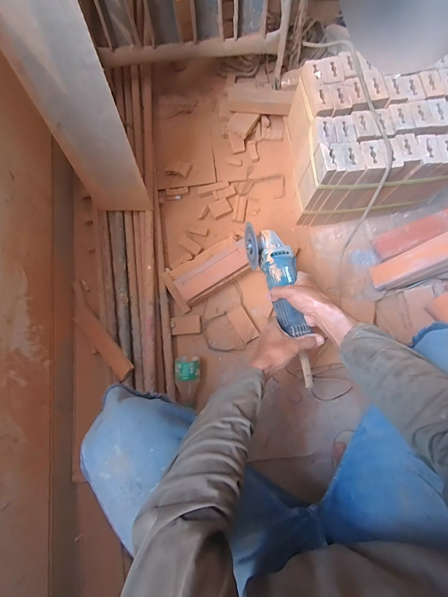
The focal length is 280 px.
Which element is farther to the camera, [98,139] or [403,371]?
[98,139]

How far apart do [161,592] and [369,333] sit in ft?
1.24

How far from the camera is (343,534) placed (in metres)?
0.40

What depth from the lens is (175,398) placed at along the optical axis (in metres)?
0.68

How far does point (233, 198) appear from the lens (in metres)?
0.77

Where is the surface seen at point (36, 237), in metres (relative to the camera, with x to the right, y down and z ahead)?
(-0.428, -0.140, 0.633)

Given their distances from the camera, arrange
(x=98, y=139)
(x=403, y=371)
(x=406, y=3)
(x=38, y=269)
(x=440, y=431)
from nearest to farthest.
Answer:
(x=440, y=431) → (x=403, y=371) → (x=98, y=139) → (x=38, y=269) → (x=406, y=3)

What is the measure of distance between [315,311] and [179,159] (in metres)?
0.61

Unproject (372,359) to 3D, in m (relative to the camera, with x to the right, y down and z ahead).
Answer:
(0.215, 0.088, 0.401)

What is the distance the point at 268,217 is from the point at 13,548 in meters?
0.87

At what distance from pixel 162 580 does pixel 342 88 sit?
81.5cm

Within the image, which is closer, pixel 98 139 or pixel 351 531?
pixel 351 531

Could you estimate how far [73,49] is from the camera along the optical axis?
0.42 metres

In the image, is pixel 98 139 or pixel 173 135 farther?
pixel 173 135

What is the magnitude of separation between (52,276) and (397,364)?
2.415 feet

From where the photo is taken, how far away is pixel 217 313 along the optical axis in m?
0.73

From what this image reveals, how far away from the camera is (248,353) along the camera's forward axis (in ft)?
2.34

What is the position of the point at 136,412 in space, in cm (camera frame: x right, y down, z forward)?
(-11.3, 14.8, 35.8)

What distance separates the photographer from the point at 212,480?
0.959 ft

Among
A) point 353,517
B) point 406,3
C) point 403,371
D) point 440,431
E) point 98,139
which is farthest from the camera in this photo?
point 406,3

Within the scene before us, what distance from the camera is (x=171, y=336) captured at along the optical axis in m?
0.71

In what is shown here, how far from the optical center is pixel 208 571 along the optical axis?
0.731 ft

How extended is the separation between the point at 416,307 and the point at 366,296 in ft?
0.37
